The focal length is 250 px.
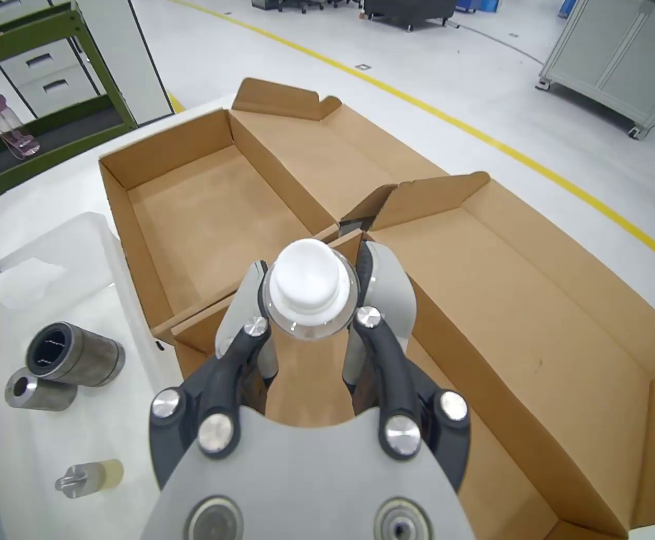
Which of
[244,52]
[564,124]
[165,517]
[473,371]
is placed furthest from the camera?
[244,52]

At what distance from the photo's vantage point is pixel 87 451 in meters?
0.225

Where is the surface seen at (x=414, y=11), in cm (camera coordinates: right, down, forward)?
(103.3, -304.9, 267.9)

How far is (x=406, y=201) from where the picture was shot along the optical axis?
0.909 feet

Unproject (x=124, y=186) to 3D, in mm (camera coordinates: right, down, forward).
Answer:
(-337, -138, 388)

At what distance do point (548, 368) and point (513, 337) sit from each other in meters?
0.039

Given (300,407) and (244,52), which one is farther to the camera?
(244,52)

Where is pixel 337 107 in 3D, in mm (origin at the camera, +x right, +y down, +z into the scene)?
(19, -351, 523)

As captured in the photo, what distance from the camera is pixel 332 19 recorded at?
117.14 inches

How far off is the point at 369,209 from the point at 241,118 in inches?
11.10

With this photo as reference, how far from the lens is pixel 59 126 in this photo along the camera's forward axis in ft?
2.744

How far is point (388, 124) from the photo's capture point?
5.260 feet

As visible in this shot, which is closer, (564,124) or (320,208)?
(320,208)

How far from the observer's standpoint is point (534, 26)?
3526 millimetres

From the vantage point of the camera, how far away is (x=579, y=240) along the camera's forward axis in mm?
1147

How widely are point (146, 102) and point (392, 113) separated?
164.4cm

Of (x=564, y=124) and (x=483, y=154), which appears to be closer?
(x=483, y=154)

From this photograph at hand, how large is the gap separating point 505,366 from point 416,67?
2849mm

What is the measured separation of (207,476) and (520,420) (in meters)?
0.249

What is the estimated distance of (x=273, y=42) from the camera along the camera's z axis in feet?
7.998

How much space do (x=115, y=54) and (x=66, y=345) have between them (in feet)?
6.310

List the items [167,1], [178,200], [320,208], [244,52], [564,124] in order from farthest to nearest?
[167,1] → [244,52] → [564,124] → [178,200] → [320,208]

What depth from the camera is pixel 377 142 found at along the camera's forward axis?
46.7 cm
